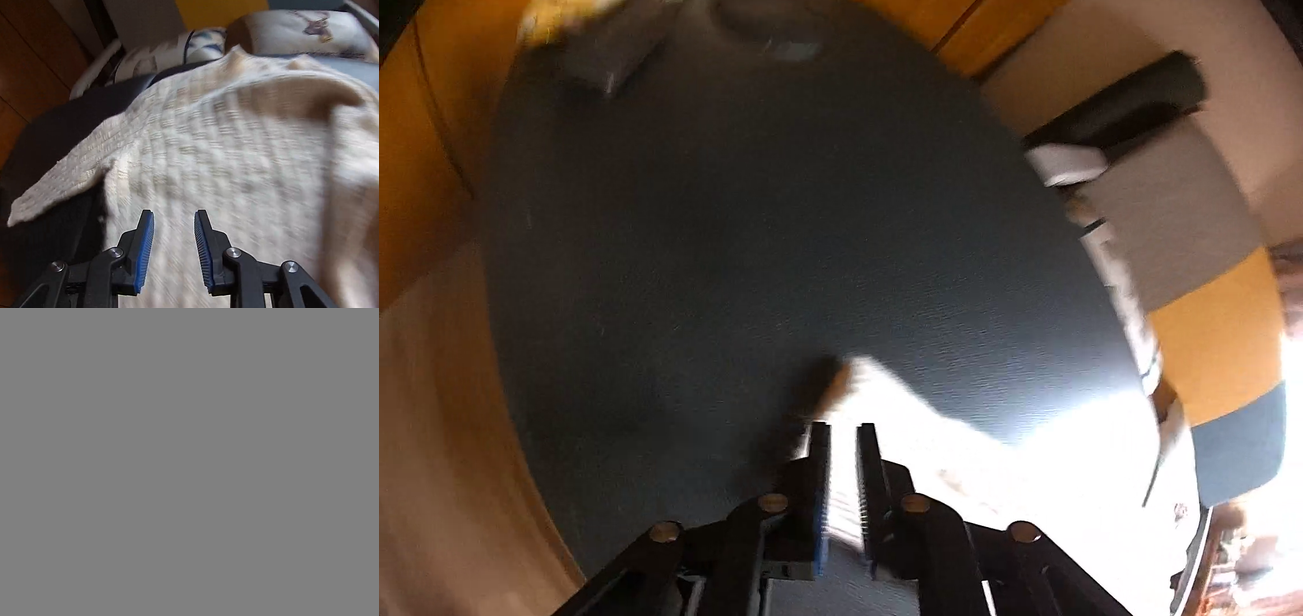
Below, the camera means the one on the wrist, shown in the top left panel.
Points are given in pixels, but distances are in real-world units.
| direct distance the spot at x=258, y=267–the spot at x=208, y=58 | 61.9 centimeters |
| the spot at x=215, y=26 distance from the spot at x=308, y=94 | 69.5 centimeters |
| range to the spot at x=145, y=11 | 68.2 centimeters |
